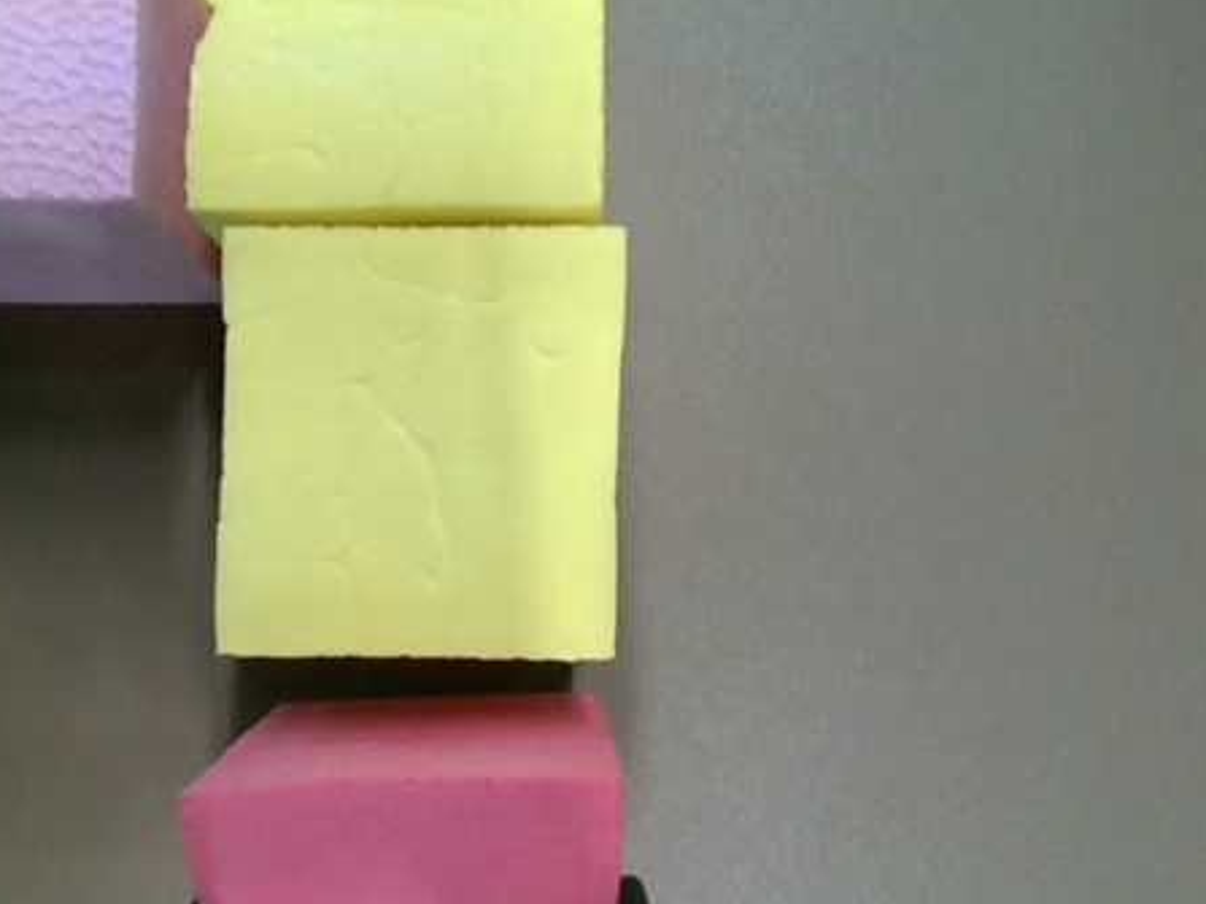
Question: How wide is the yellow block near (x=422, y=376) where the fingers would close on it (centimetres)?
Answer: approximately 5.7 centimetres

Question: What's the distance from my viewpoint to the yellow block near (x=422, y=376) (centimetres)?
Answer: approximately 15.3 centimetres

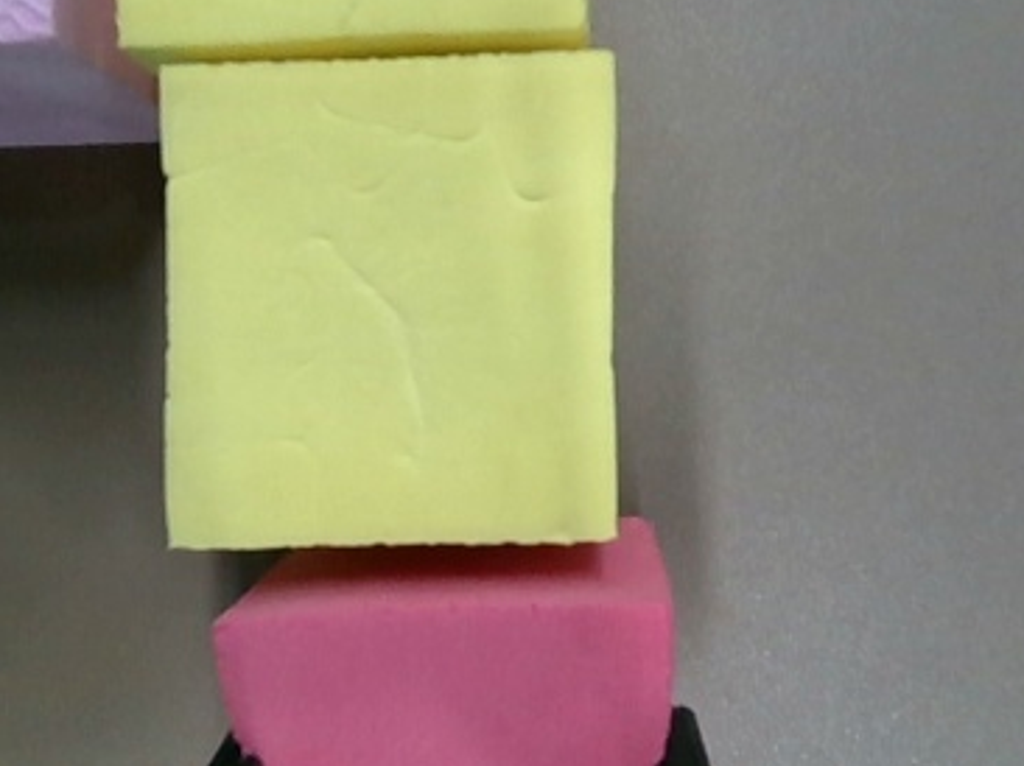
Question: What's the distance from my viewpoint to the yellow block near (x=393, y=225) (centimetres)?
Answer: approximately 14.0 centimetres

